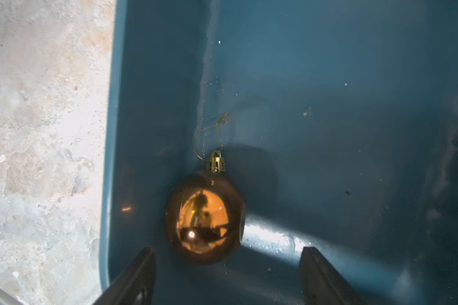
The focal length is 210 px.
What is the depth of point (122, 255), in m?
0.111
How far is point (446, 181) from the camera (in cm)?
11.1
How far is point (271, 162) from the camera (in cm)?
14.0
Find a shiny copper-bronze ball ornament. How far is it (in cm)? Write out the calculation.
Position in the image: (205, 208)
Endpoints: (166, 232), (240, 194)
Apparent size = sqrt((240 - 166)**2 + (232 - 194)**2) = 83 px
Actual size ~ 4.7 cm
Depth = focal length * actual size / apparent size = 210 * 4.7 / 83 = 11.9 cm
